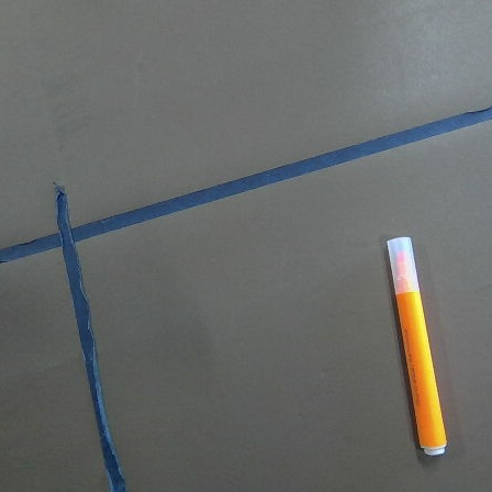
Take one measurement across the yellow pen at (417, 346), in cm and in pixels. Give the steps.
Real span ≈ 13.6 cm
Edge pixels: (399, 237), (435, 455)
Span in pixels = √((435 - 399)² + (455 - 237)²) = 221 px
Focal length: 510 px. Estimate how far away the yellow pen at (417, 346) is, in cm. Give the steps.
Depth = focal length · real span / span in pixels = 510 · 13.6 / 221 = 31.4 cm
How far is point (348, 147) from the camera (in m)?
0.36
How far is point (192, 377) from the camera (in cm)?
32.7
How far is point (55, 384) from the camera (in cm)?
32.8
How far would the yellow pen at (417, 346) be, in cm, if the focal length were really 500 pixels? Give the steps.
Depth = focal length · real span / span in pixels = 500 · 13.6 / 221 = 30.8 cm
